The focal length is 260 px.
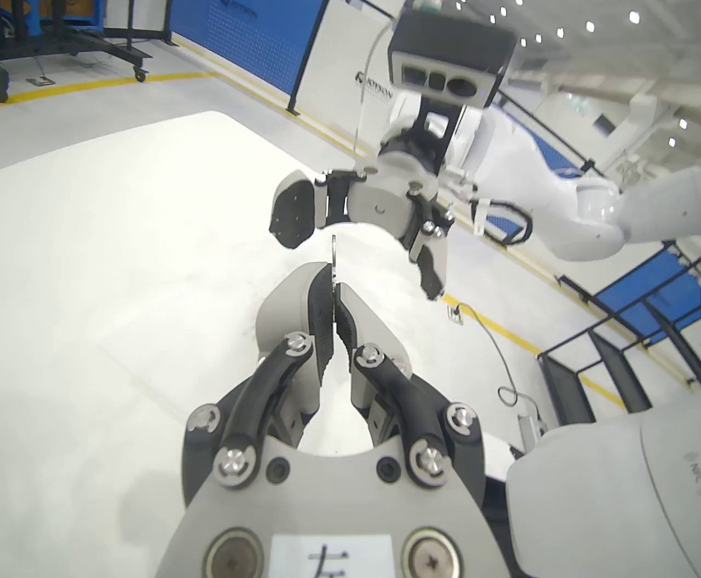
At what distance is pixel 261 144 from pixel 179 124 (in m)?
0.159

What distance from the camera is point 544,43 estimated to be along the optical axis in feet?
8.947

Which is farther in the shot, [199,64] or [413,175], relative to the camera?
[199,64]

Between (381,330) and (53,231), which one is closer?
(381,330)

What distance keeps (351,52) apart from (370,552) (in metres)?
3.428

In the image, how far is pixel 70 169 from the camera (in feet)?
0.964

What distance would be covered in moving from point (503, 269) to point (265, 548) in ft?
11.286

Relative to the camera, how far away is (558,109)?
2.697 metres

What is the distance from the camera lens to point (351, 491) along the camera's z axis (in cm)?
5.5

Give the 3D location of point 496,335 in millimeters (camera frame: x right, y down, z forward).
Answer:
(1179, 350, 1941)

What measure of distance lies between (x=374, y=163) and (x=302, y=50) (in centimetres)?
334.1

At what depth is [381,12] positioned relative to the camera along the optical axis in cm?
223.5

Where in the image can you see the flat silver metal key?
[334,252]

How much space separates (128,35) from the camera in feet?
6.750

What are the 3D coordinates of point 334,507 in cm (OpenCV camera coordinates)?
(-0.1, 4.6, 5.3)

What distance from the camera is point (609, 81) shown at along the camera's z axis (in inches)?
97.93

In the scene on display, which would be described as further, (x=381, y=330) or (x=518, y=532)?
(x=518, y=532)

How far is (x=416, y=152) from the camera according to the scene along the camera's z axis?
0.231m
